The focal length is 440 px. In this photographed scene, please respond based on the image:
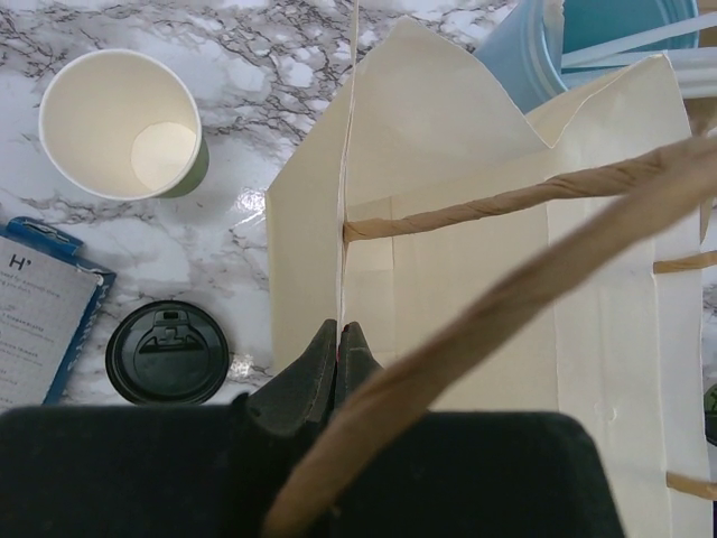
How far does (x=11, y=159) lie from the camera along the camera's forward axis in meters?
0.345

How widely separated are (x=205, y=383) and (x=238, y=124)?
0.723 ft

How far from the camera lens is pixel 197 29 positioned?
1.181 feet

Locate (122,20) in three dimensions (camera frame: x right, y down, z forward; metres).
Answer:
(-0.193, -0.205, 0.350)

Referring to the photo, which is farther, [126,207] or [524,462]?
[126,207]

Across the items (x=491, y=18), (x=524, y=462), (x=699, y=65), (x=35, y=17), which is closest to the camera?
(x=524, y=462)

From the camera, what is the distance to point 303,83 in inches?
14.80

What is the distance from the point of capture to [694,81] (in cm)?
23.9

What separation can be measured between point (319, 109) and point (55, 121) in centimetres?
19.7

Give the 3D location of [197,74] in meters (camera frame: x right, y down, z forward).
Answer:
(-0.136, -0.166, 0.362)

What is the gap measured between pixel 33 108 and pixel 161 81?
15.2cm

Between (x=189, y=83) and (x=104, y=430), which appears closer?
(x=104, y=430)

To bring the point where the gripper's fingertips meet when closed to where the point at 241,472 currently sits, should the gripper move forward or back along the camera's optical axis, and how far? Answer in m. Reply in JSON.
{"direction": "back", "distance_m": 0.108}

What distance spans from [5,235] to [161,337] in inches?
5.25

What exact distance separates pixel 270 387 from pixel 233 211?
30.9 cm

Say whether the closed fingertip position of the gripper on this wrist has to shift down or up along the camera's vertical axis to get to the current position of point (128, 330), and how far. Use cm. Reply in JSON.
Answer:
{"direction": "down", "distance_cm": 2.6}

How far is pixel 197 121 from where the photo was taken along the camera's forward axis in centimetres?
26.1

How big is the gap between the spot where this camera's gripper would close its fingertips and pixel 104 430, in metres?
0.117

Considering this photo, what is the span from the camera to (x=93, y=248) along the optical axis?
0.358 metres

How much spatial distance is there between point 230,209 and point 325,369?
0.304m

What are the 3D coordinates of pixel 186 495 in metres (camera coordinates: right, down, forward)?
(-0.012, 0.016, 0.030)

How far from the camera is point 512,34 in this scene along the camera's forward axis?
0.899ft

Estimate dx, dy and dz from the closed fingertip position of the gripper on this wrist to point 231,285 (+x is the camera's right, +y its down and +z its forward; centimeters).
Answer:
(-10.6, -0.9, 22.9)

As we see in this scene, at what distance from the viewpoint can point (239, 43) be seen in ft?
1.199

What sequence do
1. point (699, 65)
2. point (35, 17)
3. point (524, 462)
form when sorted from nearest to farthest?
point (524, 462), point (699, 65), point (35, 17)

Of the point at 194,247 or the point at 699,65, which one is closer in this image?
the point at 699,65

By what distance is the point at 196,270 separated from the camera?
373mm
